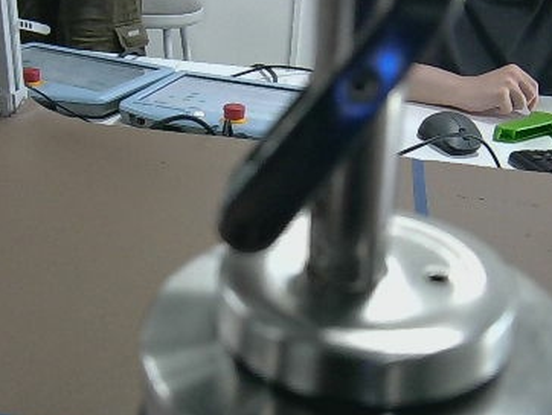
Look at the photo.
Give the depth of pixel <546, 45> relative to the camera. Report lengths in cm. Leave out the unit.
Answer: 130.3
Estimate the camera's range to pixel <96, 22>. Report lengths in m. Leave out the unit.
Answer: 1.634
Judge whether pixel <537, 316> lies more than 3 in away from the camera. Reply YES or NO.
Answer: YES.
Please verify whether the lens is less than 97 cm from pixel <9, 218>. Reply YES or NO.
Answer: YES.
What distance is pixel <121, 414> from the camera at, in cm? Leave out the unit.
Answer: 31.4
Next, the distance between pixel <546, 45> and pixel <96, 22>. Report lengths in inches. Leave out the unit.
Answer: 37.9
